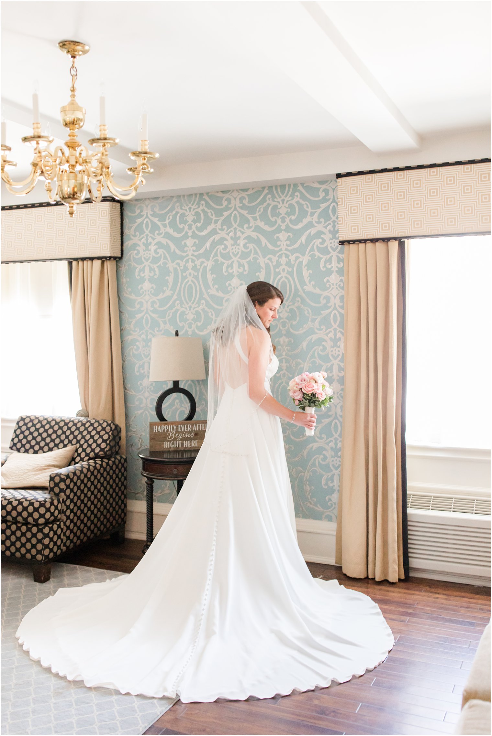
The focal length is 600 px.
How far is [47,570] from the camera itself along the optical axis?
3.77 m

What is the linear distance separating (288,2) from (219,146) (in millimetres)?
2043

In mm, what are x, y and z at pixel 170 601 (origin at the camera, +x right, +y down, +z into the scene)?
(-368, 1133, 2912)

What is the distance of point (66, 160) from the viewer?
8.14ft

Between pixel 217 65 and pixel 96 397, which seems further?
pixel 96 397

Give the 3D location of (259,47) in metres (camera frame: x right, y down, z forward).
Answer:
(0.05, -1.18, 2.20)

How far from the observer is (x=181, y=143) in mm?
3832

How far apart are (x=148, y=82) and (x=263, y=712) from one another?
2.86m

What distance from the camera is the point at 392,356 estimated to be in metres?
3.82

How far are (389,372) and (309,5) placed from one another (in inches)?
90.7

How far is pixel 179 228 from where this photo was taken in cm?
455

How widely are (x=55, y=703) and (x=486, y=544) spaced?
2.65 m

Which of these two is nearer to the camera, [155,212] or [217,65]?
[217,65]

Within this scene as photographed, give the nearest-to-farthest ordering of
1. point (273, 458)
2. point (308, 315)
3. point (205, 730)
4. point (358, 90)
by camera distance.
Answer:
point (205, 730)
point (358, 90)
point (273, 458)
point (308, 315)

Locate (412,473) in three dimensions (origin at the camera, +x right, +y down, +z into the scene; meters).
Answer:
(1.14, 0.72, 4.11)

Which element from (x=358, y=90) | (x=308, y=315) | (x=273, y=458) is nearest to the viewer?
(x=358, y=90)

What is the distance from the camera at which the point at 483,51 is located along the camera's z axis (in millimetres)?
2549

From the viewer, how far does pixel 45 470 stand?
4.19 meters

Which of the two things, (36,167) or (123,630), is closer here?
(36,167)

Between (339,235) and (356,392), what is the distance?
1.04 metres

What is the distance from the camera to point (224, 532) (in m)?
3.03

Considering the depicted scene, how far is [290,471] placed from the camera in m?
4.27

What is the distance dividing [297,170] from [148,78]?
1.43 meters
